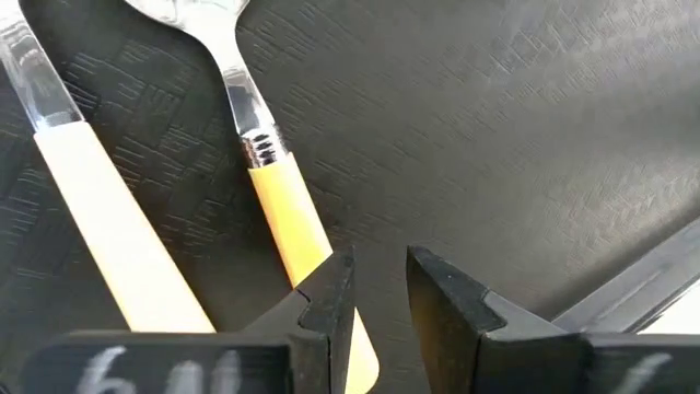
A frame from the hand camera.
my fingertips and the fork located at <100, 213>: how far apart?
about 79 millimetres
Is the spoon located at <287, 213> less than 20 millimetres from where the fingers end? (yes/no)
no
